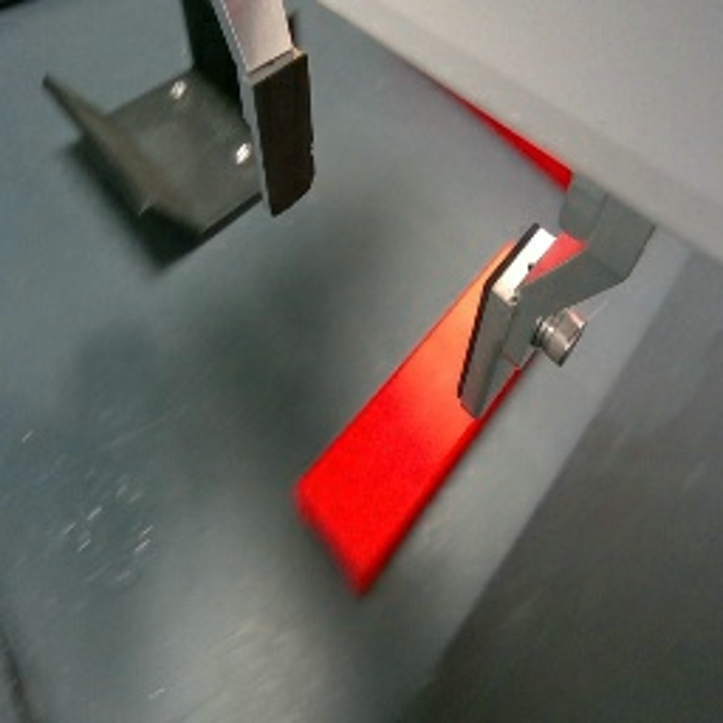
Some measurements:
| depth at point (264,176) | 164 millimetres |
| depth to point (399,329) | 237 millimetres |
| farther item, point (487,693) vs point (278,560) | point (278,560) |
| less depth (point (441,605) vs point (244,139)) | point (441,605) |
